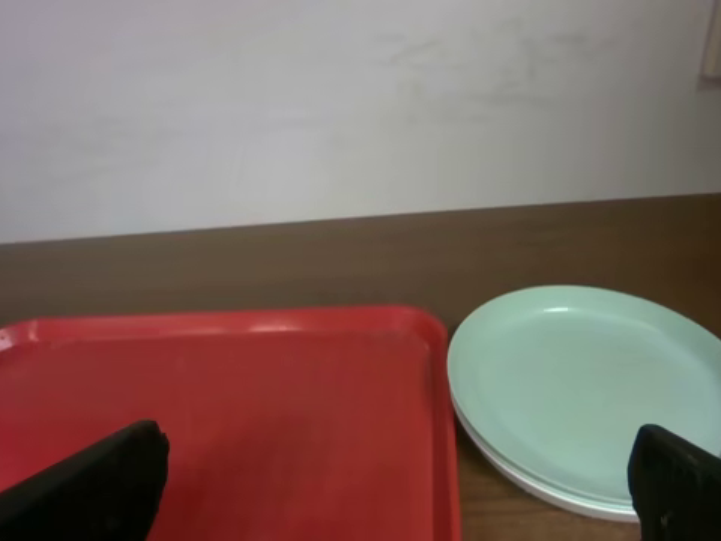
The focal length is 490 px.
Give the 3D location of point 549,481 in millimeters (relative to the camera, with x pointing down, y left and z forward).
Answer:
(110, -99, 247)

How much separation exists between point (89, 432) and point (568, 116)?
0.562 metres

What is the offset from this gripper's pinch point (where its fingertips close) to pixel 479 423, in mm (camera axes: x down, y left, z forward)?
(56, -65, 192)

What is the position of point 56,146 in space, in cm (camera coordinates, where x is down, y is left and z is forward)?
(-15.3, 37.4, 62.4)

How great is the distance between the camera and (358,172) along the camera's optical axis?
1.996 ft

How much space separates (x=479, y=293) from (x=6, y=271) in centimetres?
56.1

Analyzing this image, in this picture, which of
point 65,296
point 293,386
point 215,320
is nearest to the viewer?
point 293,386

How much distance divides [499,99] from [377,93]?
14.1cm

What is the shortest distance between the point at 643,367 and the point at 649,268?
0.171m

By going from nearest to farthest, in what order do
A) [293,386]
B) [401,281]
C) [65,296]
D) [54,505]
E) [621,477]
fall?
1. [54,505]
2. [621,477]
3. [293,386]
4. [401,281]
5. [65,296]

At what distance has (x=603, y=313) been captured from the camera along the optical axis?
36.3 cm

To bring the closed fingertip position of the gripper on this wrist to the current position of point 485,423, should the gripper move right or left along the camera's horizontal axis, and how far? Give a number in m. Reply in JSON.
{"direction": "right", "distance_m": 0.069}

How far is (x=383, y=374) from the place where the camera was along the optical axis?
14.32 inches

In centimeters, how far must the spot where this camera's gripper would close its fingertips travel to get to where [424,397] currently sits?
25.3

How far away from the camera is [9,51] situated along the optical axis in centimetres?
57.5

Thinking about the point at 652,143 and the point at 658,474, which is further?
the point at 652,143

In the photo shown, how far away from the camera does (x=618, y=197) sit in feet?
1.970

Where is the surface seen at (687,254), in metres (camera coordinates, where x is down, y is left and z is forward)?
(-0.016, -0.329, 0.465)

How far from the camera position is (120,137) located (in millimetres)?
612

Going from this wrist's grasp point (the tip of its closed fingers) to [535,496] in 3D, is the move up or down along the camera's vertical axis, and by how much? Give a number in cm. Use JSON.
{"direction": "down", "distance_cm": 9.0}

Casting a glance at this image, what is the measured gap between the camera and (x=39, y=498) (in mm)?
67

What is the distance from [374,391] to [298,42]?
39.6 cm

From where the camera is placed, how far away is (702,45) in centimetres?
50.8

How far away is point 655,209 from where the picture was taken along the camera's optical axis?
0.563m

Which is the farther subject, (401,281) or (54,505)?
(401,281)

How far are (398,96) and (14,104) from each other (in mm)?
456

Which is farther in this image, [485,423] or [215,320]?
[215,320]
